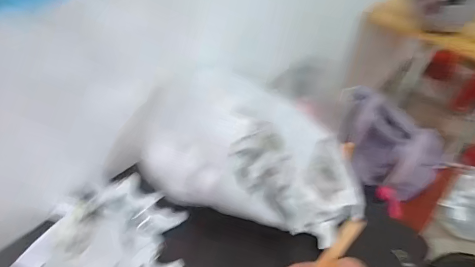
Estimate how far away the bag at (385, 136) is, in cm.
94.1
